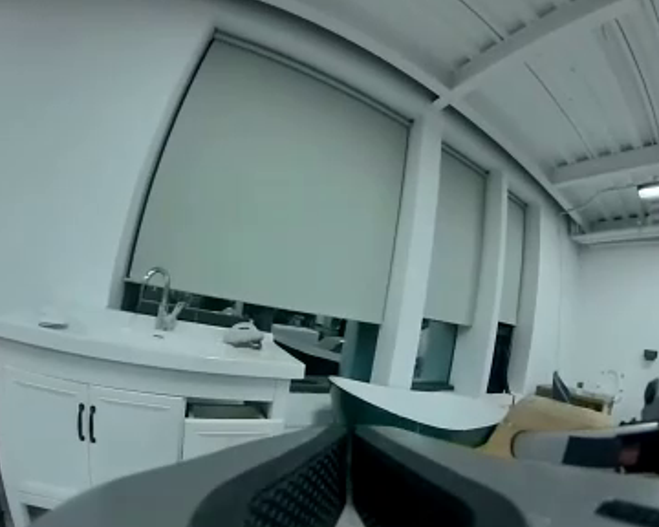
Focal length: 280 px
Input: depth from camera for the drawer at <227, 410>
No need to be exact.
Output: 0.9m
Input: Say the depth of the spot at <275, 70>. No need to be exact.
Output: 1.7m
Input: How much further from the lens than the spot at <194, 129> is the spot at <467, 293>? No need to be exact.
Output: 0.9m
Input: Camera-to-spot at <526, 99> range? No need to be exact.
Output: 1.9m
